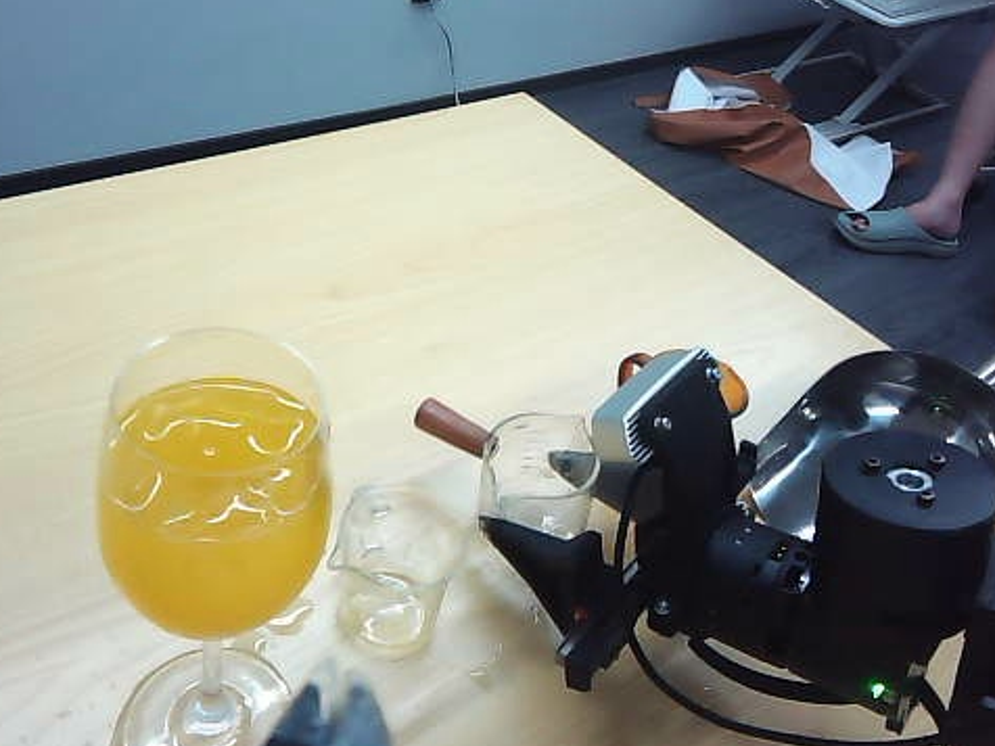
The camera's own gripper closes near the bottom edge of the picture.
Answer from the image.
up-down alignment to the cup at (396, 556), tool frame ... down by 259 millimeters
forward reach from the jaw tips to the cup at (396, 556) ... 316 millimeters
